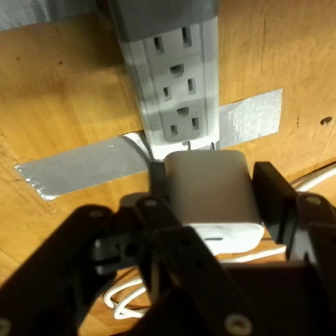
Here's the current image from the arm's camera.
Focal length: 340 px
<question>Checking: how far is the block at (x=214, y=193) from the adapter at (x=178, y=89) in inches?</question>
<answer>2.2 inches.</answer>
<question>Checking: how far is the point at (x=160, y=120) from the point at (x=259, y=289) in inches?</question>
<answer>4.7 inches.</answer>
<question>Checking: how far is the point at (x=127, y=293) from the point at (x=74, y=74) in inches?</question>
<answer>15.1 inches.</answer>
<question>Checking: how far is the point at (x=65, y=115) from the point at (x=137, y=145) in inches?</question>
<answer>2.2 inches.</answer>
